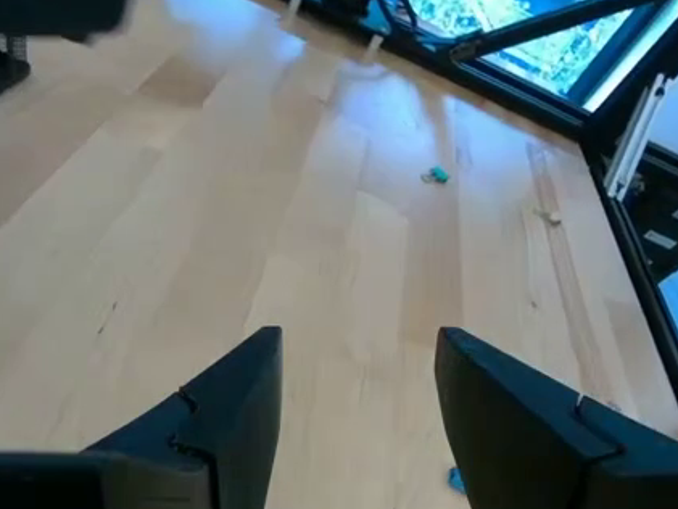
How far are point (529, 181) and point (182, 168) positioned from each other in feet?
1.208

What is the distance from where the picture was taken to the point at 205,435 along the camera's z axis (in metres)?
0.061

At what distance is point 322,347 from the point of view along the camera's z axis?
11.86 inches

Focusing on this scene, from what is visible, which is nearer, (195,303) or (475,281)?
(195,303)

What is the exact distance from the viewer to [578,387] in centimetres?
37.3

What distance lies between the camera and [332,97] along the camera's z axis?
50.4 cm

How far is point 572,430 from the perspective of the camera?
0.064 m

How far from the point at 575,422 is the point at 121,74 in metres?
0.414

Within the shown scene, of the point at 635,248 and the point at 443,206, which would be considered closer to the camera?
the point at 443,206

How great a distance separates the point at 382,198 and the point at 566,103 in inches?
15.18

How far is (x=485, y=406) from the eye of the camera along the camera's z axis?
0.264ft

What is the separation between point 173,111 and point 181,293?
17.3 cm

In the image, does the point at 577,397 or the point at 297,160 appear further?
the point at 297,160

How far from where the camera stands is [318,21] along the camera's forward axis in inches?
24.31

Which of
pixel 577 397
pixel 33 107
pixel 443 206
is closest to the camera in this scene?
pixel 577 397

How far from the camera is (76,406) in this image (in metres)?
0.219

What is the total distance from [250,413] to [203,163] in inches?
12.29

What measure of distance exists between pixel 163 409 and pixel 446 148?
0.496m

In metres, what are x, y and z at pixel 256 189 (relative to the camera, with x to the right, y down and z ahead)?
(-0.059, -0.046, 0.369)

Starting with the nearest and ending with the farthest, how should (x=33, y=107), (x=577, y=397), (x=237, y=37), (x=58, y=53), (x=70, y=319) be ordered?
(x=577, y=397) < (x=70, y=319) < (x=33, y=107) < (x=58, y=53) < (x=237, y=37)

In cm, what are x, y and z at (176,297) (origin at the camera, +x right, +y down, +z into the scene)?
(-9.0, 2.3, 28.0)

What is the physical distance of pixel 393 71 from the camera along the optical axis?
0.606m

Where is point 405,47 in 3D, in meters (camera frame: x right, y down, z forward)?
(0.077, -0.246, 0.630)
